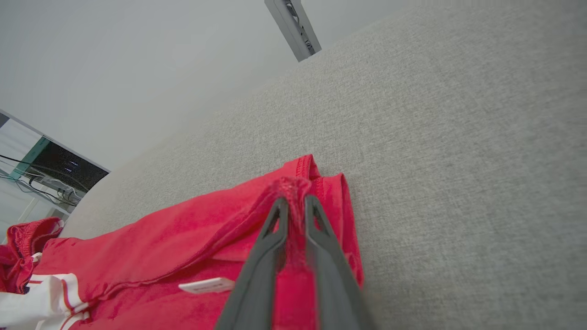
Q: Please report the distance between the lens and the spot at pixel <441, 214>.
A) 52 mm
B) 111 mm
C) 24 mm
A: B)
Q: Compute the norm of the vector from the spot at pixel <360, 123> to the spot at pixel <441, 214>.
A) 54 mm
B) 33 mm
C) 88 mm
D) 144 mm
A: C)
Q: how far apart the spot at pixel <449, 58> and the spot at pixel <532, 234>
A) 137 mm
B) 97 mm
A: A)
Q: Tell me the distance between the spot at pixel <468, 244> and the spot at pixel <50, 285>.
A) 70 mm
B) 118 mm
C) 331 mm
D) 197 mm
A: C)
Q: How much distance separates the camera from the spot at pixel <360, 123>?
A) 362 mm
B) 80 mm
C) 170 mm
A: C)
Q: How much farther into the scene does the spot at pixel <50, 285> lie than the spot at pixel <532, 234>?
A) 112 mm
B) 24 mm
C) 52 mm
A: A)
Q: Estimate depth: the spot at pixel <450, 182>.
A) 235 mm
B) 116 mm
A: B)
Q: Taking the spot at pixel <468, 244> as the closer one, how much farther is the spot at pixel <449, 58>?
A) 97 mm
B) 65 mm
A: B)
